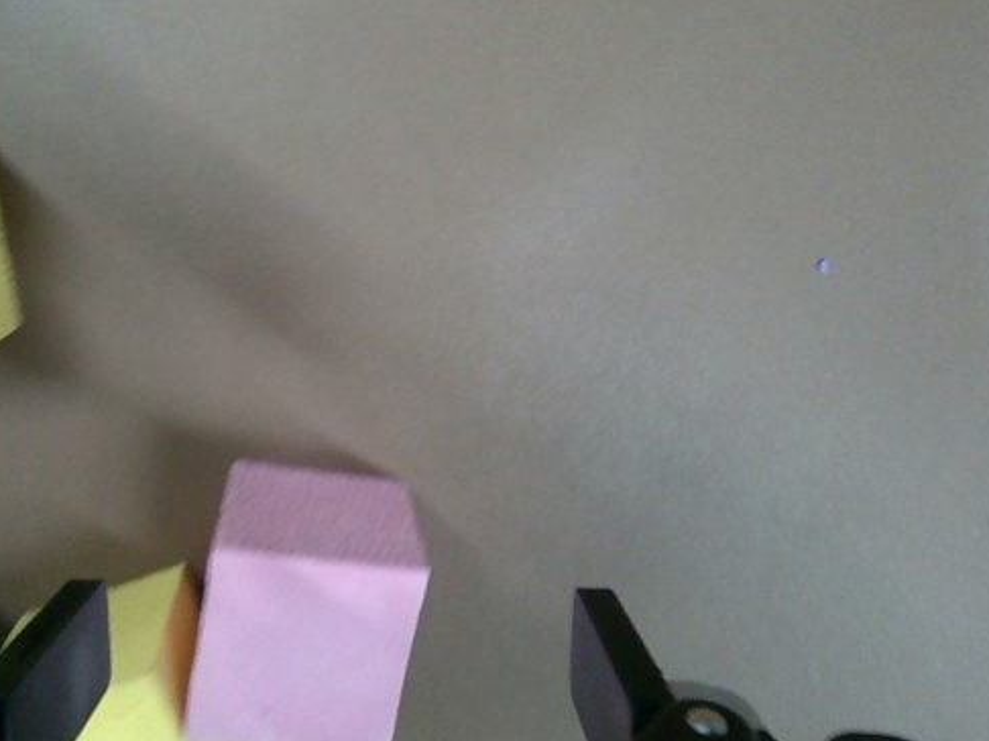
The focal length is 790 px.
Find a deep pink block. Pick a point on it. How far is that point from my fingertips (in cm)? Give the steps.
Where the fingertips would meet: at (341, 628), depth ≈ 16.4 cm
Deep pink block: at (318, 571), depth ≈ 21.3 cm
Forward = object depth - fingertip depth = 21.3 - 16.4 = 4.9 cm
Right of the fingertips ≈ -0.9 cm
Down from the fingertips ≈ 0.3 cm
Total distance = √(forward² + right² + down²) = √(4.9² + (-0.9)² + 0.3²) = 5.0 cm
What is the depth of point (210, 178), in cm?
24.4
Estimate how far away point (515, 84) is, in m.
0.25
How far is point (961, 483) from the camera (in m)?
0.29
